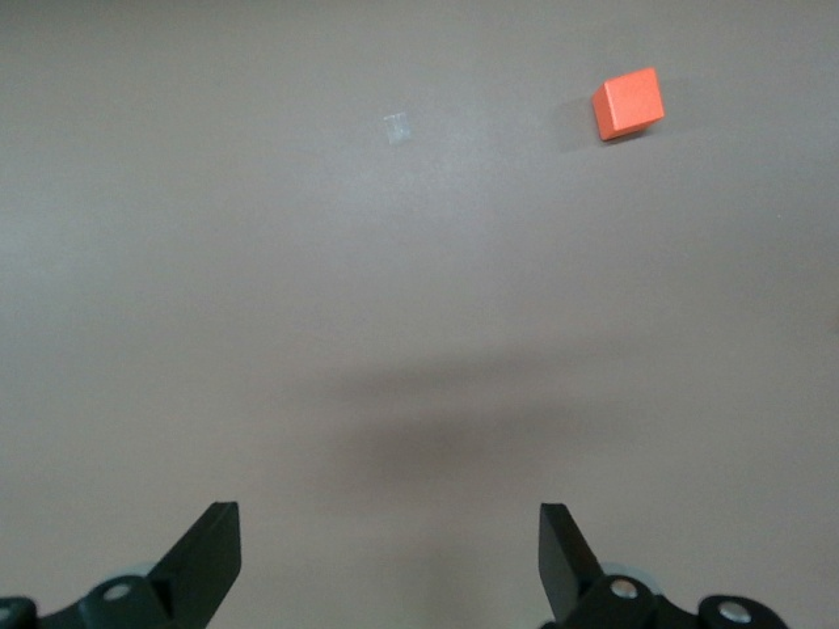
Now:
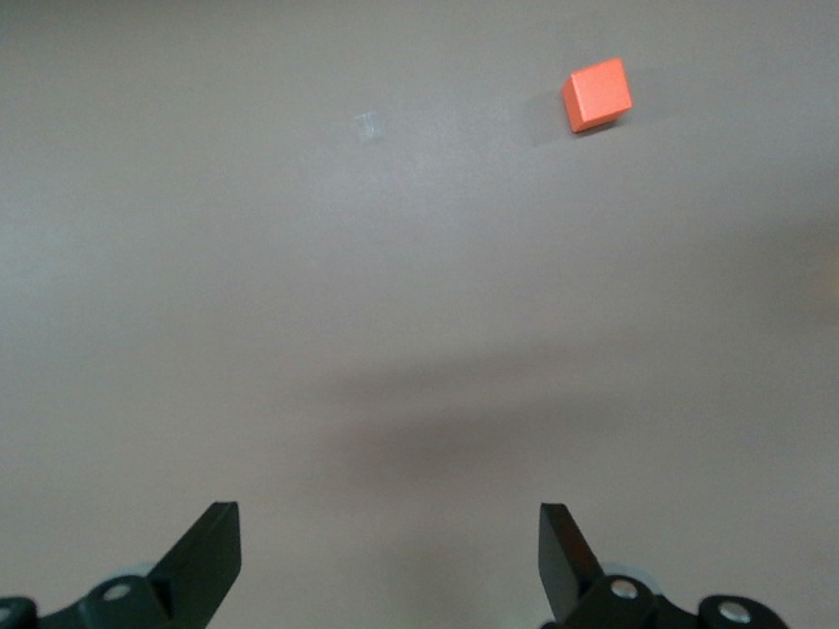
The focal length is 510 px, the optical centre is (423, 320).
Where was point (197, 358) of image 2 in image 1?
[216, 354]
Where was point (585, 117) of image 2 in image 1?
[616, 125]
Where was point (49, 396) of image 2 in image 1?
[65, 388]
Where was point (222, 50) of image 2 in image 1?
[252, 46]
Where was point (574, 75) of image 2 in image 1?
[608, 83]
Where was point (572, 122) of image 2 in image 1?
[601, 130]
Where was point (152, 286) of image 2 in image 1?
[173, 281]
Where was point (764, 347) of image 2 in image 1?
[787, 361]
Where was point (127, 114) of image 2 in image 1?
[155, 108]
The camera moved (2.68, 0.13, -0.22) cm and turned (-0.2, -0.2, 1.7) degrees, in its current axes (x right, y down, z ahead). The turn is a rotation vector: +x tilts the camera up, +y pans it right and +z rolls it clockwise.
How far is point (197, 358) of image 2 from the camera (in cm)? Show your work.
Same point in image 1: (216, 354)
Lens distortion: small
Corrected for the turn = (216, 354) rotated by (0.2, 0.2, -1.7) degrees = (219, 358)
Disparity in x = 219 - 197 = 22 px
Pixels from centre = 219 - 423 = -204 px
Depth = (focal length × move right - pixels from centre × move ahead) / disparity = (510 × 2.68 - (-204) × (-0.22)) / 22 = (1366.8 - 44.88) / 22 = 1321.92 / 22 = 60.1 cm
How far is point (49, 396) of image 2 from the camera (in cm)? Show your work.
Same point in image 1: (65, 388)
Lens distortion: small
Corrected for the turn = (65, 388) rotated by (0.2, 0.2, -1.7) degrees = (70, 397)
Disparity in x = 70 - 49 = 21 px
Pixels from centre = 70 - 423 = -353 px
Depth = (focal length × move right - pixels from centre × move ahead) / disparity = (510 × 2.68 - (-353) × (-0.22)) / 21 = (1366.8 - 77.66) / 21 = 1289.14 / 21 = 61.4 cm
